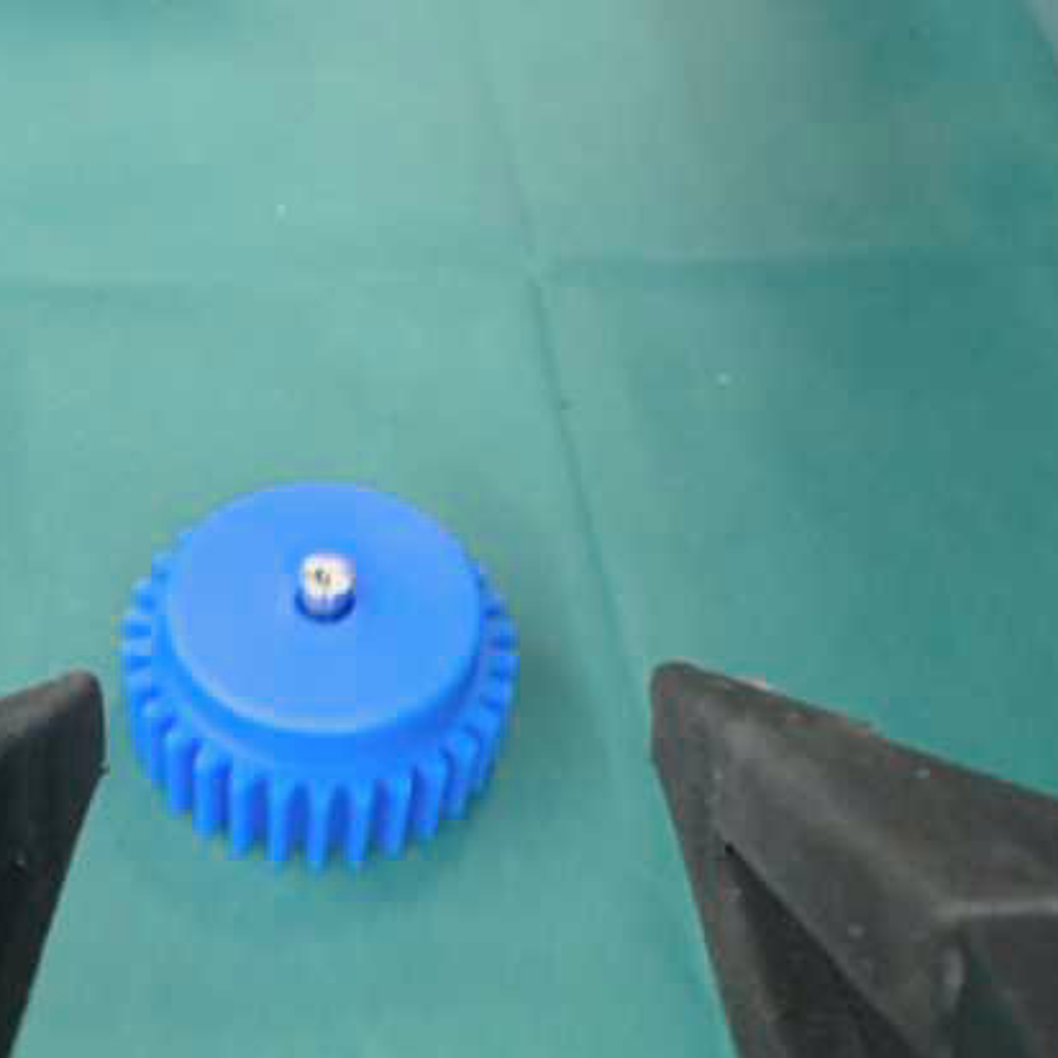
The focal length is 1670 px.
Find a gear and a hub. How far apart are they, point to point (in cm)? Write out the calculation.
Gear: pixel (318, 675), depth ~ 35.6 cm
Hub: pixel (324, 585), depth ~ 36.4 cm
Gap in the image plane ~ 1.9 cm
Depth gap = 36.4 - 35.6 = 0.8 cm
Straight-line distance = sqrt(gap in the image plane**2 + depth gap**2) = sqrt(1.9**2 + 0.8**2) = 2.1 cm
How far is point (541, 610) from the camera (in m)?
0.42
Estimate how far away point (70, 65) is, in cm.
53.3
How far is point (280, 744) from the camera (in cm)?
35.2
